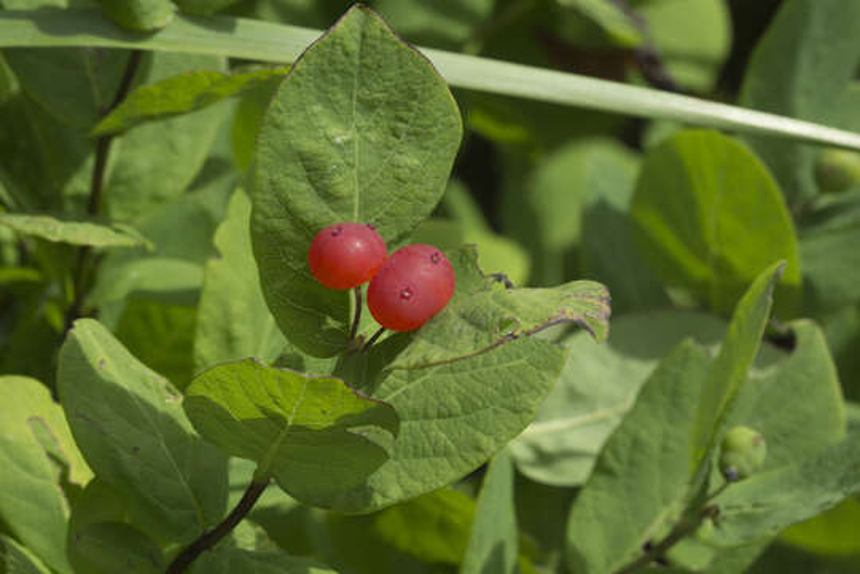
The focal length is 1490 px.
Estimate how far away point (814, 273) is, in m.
0.207
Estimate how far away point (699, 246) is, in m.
0.198
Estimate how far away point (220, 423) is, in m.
0.123
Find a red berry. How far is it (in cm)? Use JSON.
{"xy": [411, 287], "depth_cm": 11.4}
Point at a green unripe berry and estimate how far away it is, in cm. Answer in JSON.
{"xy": [742, 453], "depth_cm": 15.3}
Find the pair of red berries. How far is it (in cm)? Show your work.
Location: (386, 275)
Edges: (311, 243), (446, 302)
Size in pixels = sqrt((446 - 311)**2 + (302 - 243)**2) = 147 px
Real size ~ 1.1 cm
Distance from the camera = focal length * real size / size in pixels = 1490 * 1.1 / 147 = 11.1 cm
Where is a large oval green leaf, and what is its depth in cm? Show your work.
Location: (139, 434)
Edges: (67, 337), (207, 526)
Size in pixels = sqrt((207 - 67)**2 + (526 - 337)**2) = 235 px
Real size ~ 2.1 cm
Distance from the camera = focal length * real size / size in pixels = 1490 * 2.1 / 235 = 13.3 cm
